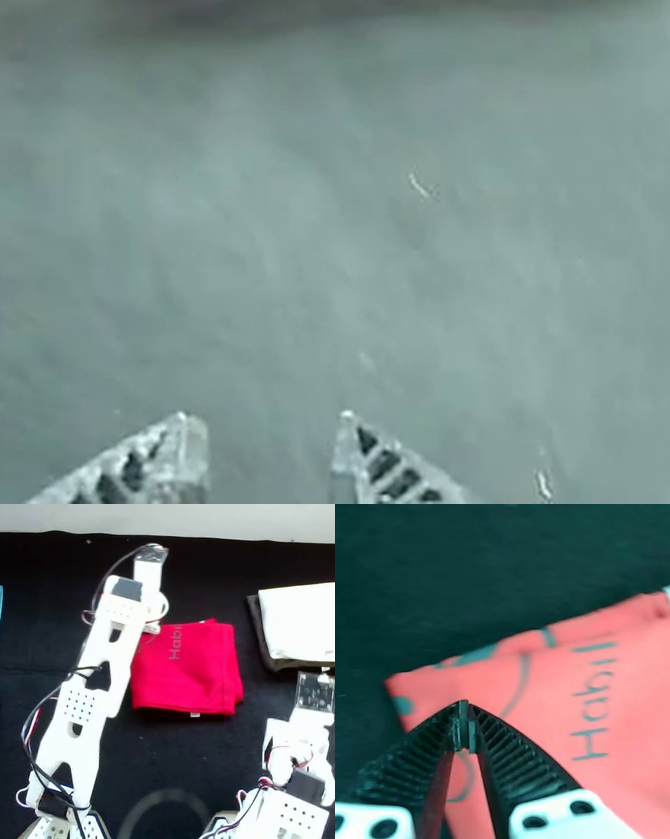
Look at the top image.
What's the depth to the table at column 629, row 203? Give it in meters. about 0.218 meters
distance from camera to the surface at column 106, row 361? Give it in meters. about 0.190 meters
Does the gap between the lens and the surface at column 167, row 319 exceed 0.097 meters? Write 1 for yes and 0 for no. 1
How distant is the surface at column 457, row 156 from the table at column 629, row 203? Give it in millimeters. about 35 millimeters
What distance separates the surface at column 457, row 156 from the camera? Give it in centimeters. about 21.4 centimeters
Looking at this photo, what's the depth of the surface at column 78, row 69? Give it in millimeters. about 204 millimeters
